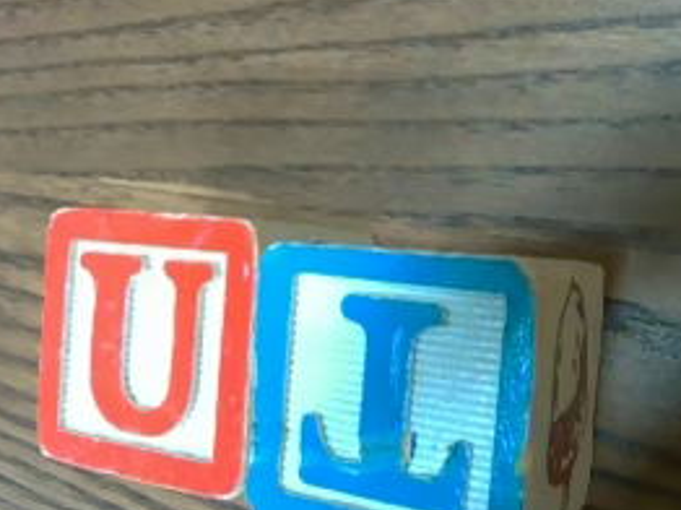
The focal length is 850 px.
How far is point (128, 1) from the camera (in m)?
0.137
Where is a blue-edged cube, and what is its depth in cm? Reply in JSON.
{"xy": [427, 347], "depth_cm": 7.9}
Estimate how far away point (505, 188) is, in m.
0.109
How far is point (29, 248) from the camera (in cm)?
14.5
